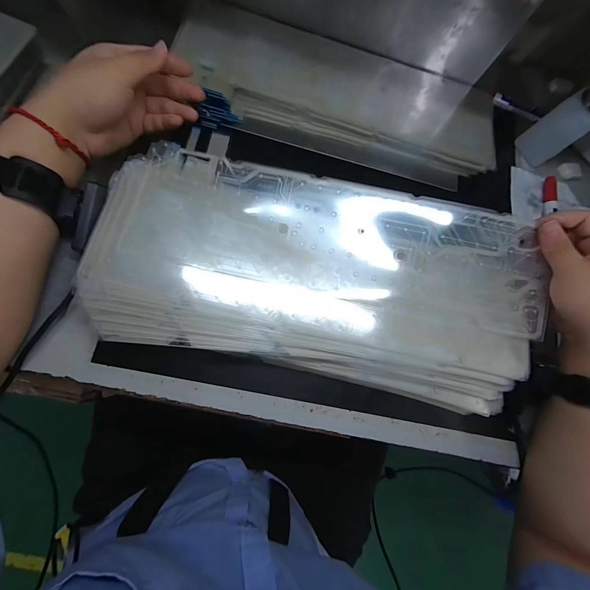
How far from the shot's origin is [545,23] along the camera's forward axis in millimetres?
456

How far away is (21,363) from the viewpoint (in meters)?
0.26

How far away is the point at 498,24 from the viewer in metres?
0.34

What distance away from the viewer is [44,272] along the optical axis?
267mm

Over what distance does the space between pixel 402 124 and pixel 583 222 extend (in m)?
0.24

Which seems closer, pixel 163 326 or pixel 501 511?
pixel 163 326

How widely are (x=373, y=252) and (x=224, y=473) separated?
37.5cm

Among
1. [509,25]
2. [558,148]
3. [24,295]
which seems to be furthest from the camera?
[558,148]

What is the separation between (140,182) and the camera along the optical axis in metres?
0.27

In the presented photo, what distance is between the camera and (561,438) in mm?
278

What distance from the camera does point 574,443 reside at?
270mm

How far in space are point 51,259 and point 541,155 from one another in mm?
645

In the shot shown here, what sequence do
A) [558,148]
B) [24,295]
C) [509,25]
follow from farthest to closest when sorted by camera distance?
[558,148]
[509,25]
[24,295]

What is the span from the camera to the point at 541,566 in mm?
261

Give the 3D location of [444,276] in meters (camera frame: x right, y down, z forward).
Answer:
(0.156, -0.019, 0.290)

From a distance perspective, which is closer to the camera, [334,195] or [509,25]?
[334,195]

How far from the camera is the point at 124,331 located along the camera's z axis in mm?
253

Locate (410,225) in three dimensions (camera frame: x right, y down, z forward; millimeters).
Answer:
(120, -72, 287)

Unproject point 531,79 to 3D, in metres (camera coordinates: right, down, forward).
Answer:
(0.415, -0.379, 0.489)

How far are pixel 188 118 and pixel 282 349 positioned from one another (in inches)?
10.63

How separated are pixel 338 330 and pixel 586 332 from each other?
239mm

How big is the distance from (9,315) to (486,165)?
1.880 feet

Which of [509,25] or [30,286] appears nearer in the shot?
[30,286]
